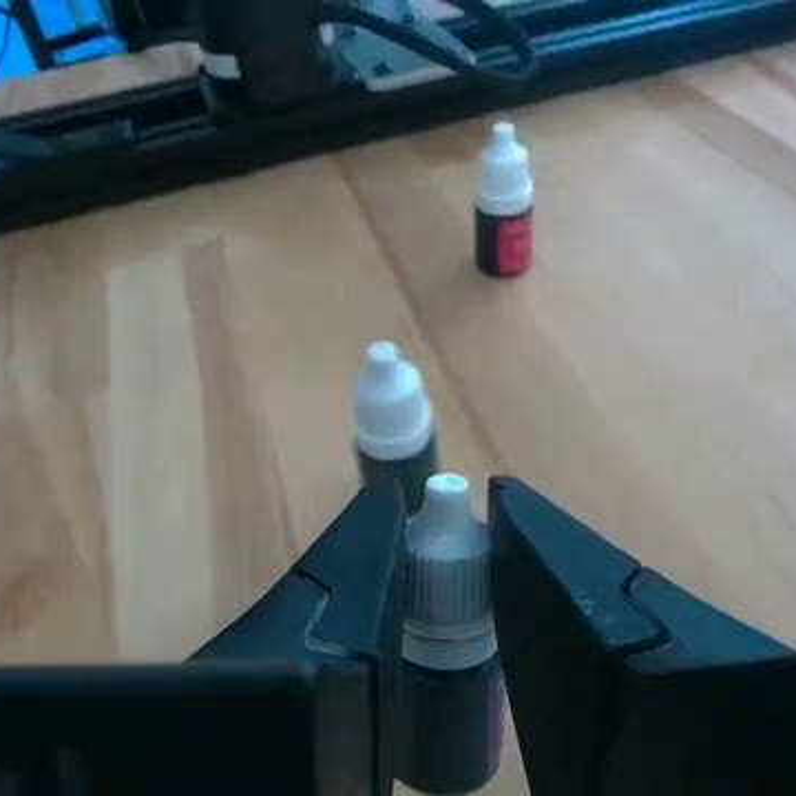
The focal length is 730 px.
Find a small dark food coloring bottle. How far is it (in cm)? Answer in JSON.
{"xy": [505, 195], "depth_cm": 21.9}
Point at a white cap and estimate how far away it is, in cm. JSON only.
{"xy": [390, 399], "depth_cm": 15.2}
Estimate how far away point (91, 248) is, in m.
0.282
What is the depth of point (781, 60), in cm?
32.9
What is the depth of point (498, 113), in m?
0.323
